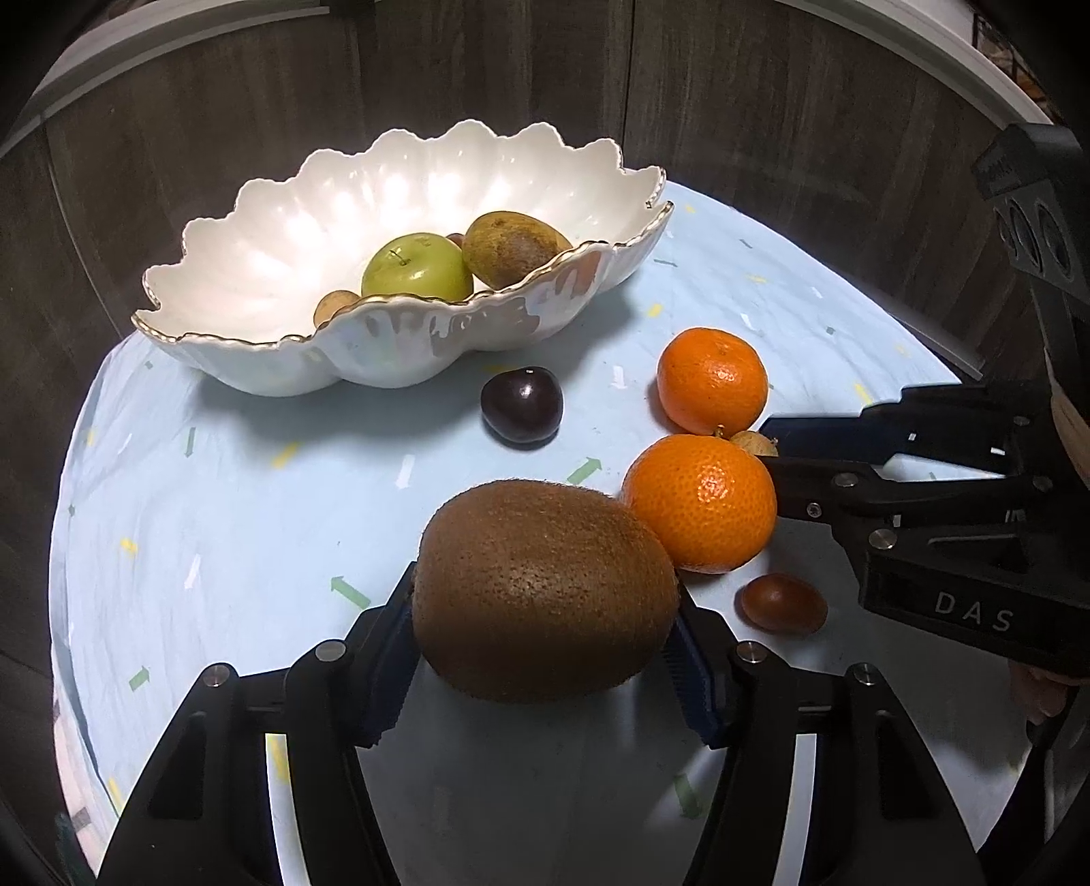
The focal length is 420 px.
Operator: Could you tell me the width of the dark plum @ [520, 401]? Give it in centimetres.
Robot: 2.9
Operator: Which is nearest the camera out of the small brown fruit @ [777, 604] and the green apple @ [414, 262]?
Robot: small brown fruit
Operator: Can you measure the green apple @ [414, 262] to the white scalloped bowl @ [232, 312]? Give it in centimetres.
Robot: 12.7
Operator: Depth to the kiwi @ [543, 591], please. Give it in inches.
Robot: 2.9
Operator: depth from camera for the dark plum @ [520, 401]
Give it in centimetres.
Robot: 14.2
